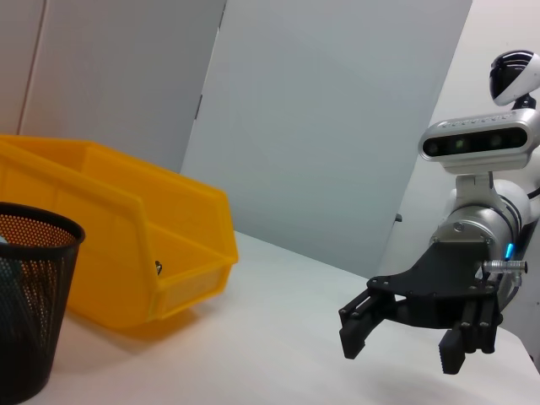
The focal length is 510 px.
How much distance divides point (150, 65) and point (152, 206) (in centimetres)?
25.2

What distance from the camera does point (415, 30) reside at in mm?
857

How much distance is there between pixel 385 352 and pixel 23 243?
1.241ft

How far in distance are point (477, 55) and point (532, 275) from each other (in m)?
1.14

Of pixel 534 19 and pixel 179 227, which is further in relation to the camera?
pixel 534 19

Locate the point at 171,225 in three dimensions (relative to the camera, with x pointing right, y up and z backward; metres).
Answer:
(-0.096, -0.022, -0.537)

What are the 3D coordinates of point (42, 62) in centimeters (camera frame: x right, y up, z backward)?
(-22.1, 14.2, -51.8)

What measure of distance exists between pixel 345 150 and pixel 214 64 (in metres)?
0.27

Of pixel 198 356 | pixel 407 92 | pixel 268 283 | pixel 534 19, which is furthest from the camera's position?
pixel 534 19

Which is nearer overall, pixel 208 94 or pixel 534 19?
pixel 208 94

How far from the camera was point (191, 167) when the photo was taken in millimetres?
905

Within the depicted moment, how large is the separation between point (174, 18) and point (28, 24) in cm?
27.0

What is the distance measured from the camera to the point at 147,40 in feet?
2.22

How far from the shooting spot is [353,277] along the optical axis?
0.79m

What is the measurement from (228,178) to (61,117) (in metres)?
0.37

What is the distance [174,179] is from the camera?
0.54m

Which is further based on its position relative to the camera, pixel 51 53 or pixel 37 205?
pixel 51 53

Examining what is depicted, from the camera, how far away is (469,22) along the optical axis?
8.081 feet

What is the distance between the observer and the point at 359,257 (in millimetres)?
924

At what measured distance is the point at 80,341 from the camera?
1.341 feet

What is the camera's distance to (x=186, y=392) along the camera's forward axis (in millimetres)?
382

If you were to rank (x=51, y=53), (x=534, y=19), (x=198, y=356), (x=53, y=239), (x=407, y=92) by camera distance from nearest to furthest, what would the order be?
1. (x=53, y=239)
2. (x=198, y=356)
3. (x=51, y=53)
4. (x=407, y=92)
5. (x=534, y=19)

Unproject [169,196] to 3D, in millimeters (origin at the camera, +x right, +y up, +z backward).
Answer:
(-99, 8, -537)
